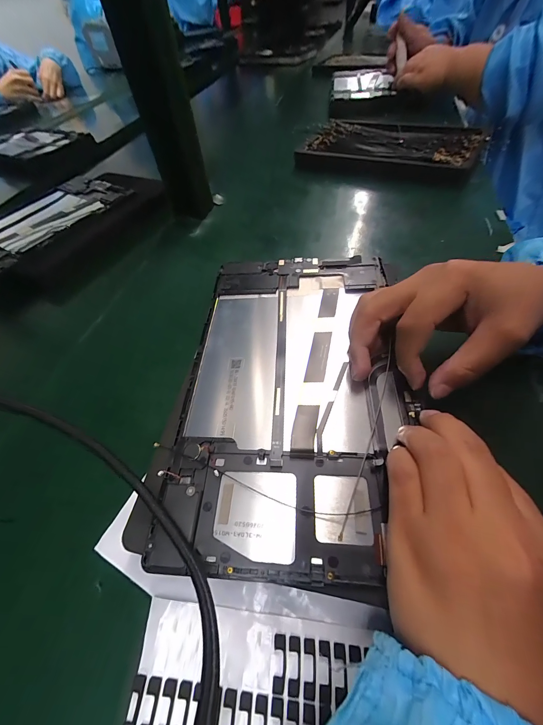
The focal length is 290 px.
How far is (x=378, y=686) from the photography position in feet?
0.323

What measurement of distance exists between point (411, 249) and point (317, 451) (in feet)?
0.849

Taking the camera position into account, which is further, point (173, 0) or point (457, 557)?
point (173, 0)

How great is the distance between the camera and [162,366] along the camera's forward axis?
0.252m

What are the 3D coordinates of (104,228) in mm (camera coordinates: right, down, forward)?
(-225, -181, 392)

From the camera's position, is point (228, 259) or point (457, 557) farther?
point (228, 259)

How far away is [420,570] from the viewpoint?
0.359ft

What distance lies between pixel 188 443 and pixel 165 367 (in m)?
0.097

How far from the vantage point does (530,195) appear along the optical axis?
599 mm

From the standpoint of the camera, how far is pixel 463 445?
0.124m

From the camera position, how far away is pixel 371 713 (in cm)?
9.3

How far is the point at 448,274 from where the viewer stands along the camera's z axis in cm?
15.7

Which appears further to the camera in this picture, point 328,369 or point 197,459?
point 328,369

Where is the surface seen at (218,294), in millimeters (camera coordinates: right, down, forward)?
(-46, -60, 256)

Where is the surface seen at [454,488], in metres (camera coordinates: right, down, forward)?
(0.071, 0.049, 0.113)

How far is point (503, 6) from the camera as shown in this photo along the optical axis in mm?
529

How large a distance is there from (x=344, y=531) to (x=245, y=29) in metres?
2.639

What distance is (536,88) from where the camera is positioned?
432 millimetres

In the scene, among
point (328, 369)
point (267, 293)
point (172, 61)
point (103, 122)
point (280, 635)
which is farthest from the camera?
point (103, 122)

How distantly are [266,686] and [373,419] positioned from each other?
0.445 feet

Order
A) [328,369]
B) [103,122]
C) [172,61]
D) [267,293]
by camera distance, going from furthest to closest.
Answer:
1. [103,122]
2. [172,61]
3. [267,293]
4. [328,369]

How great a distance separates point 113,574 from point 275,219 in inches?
14.96

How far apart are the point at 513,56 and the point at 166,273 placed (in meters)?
0.593
